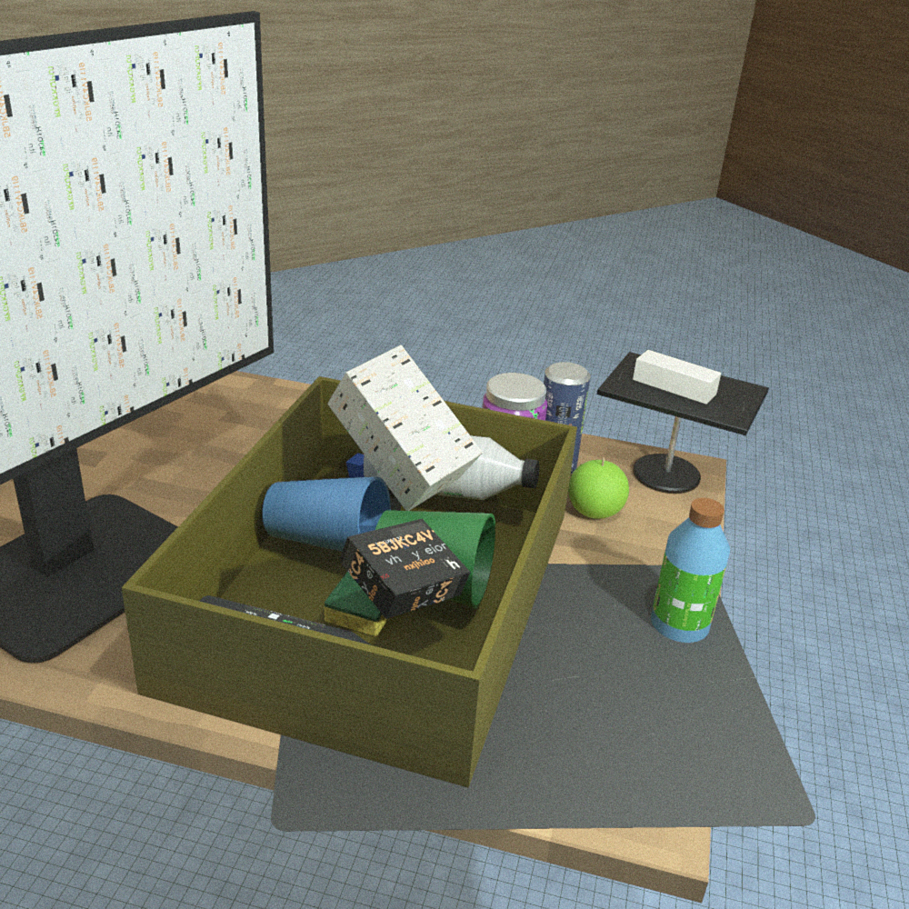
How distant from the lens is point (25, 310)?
827mm

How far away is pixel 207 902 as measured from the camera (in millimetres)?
1412

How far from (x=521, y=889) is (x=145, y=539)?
0.825 meters

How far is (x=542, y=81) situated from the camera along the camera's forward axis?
3.692m

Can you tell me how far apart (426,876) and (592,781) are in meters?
0.774

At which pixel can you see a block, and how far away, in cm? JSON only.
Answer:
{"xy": [676, 376], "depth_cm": 111.7}

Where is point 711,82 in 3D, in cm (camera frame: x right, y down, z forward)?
(109.4, -158.6, 417.5)

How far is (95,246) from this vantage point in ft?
2.835

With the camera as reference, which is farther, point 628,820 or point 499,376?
point 499,376

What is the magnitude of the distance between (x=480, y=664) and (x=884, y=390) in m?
2.567

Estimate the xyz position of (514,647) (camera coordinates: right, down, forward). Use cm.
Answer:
(5.6, 17.9, 90.6)

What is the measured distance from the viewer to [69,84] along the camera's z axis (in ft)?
2.589

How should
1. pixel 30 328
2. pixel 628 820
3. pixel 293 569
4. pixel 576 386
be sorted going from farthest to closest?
1. pixel 576 386
2. pixel 293 569
3. pixel 30 328
4. pixel 628 820

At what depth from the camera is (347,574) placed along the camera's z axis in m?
0.966

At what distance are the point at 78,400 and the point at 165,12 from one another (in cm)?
235.2

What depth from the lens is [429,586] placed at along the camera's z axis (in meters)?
0.831

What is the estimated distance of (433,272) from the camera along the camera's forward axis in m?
3.533

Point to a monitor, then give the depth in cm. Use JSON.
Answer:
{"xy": [117, 284], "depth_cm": 89.8}

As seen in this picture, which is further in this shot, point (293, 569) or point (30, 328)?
point (293, 569)
